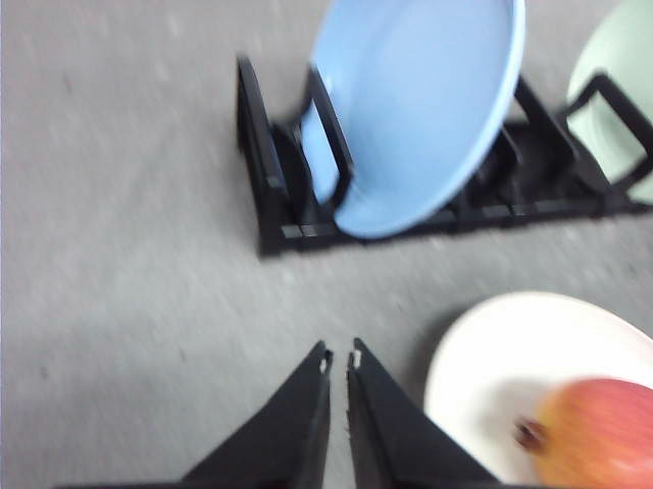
Input: Which lies at the greater depth: the surface at (397,76) or the surface at (451,414)? Reply in plain English.
Output: My answer is the surface at (397,76).
Input: Which lies at the greater depth: the surface at (636,158) or the surface at (395,162)? Reply in plain English.
Output: My answer is the surface at (636,158).
Input: Which lies at the greater depth: the surface at (583,25) or the surface at (420,80)? Reply in plain English.
Output: My answer is the surface at (583,25).
